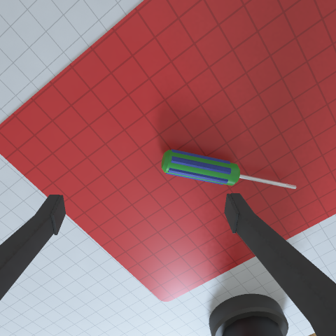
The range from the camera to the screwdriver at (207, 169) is 0.244 m.
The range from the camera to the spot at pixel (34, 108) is 0.230 m.
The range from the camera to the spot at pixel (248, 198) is 0.284 m.
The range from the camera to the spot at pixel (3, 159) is 0.247 m.
